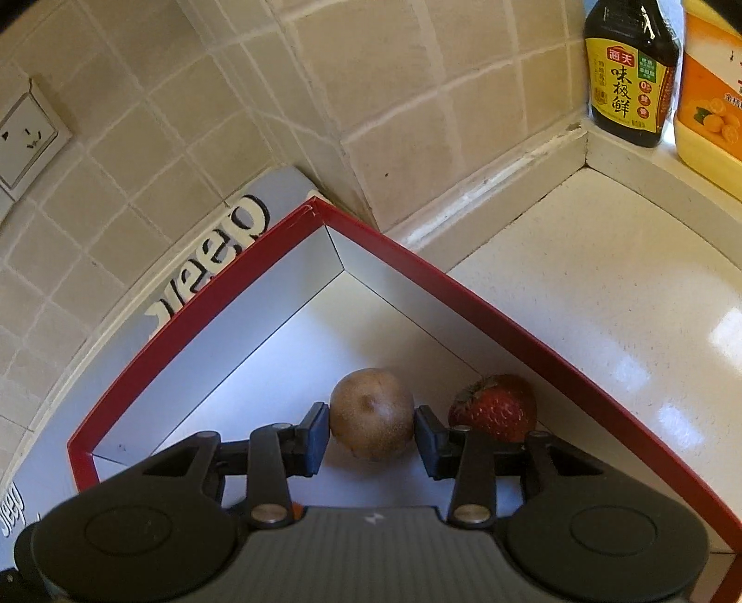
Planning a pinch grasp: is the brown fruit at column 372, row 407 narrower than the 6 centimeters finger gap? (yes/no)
yes
